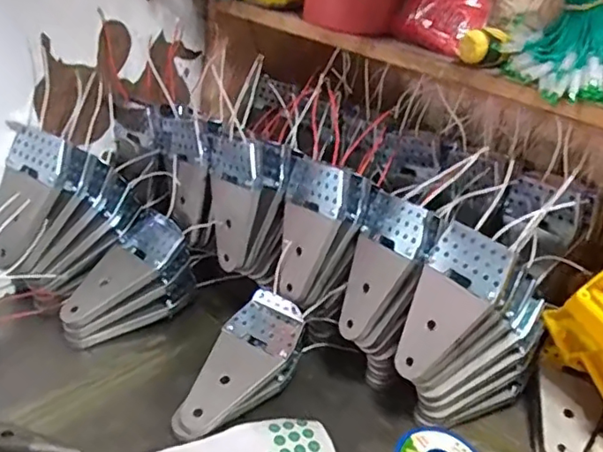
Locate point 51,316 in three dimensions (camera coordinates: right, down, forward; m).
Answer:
(-0.255, 0.092, 0.580)

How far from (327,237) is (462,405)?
196 millimetres

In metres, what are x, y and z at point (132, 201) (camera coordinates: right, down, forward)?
(-0.183, -0.026, 0.616)

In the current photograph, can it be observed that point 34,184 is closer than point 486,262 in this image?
No

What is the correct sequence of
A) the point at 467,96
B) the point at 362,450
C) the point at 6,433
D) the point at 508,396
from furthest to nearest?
the point at 467,96, the point at 508,396, the point at 362,450, the point at 6,433

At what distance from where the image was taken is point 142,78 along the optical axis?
62.6 cm

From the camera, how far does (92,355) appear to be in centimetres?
55.8

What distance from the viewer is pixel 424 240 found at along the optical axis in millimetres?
494

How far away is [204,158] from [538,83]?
308 mm

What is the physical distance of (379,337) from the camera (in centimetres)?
51.9

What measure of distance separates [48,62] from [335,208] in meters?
0.303

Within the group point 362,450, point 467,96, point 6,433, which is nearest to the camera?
point 6,433

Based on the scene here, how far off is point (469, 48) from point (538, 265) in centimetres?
21.8

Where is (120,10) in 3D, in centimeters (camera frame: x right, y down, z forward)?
(-18.5, -22.1, 58.3)

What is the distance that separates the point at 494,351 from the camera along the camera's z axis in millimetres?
503

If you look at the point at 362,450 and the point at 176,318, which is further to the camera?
the point at 176,318

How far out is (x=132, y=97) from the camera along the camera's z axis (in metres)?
0.622

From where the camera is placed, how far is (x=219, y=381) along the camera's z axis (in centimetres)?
49.4

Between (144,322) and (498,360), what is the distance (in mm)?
346

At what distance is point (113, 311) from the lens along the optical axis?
0.558 meters

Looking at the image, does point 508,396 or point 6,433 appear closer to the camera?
point 6,433

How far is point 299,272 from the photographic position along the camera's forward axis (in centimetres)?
53.9

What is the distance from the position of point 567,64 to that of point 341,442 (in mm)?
356
